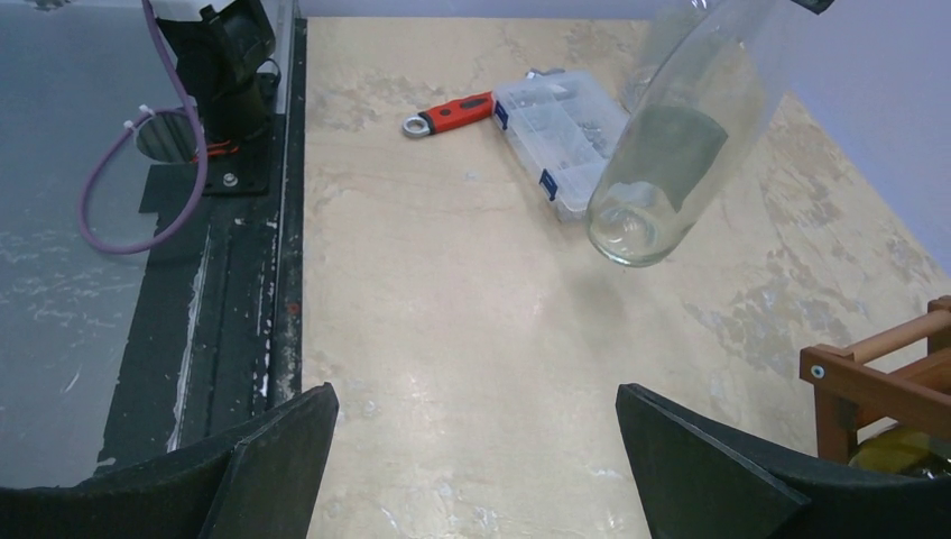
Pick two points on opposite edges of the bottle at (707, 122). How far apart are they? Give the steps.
Physical size ≈ 7.7 cm
Endpoints: (649, 86), (750, 148)
Size in the image = √((750 − 649)² + (148 − 86)²) = 119 px
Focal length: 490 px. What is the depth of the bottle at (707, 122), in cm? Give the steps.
Distance from the camera = focal length × physical size / size in the image = 490 × 7.7 / 119 = 31.7 cm
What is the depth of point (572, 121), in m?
0.565
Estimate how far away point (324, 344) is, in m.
0.421
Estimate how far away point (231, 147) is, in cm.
51.4
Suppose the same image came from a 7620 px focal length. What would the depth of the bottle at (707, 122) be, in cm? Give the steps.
Distance from the camera = focal length × physical size / size in the image = 7620 × 7.7 / 119 = 493.1 cm
